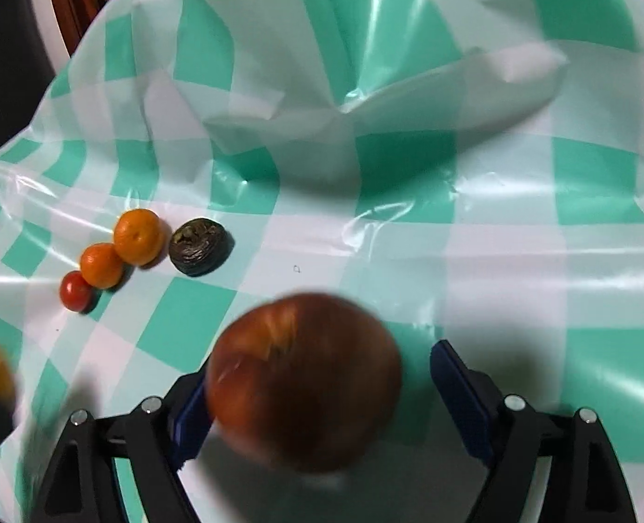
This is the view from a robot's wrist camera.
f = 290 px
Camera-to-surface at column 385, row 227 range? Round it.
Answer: Its depth is about 16 centimetres.
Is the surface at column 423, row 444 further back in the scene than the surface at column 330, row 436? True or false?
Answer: true
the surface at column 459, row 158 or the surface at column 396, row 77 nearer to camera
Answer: The surface at column 396, row 77 is nearer.
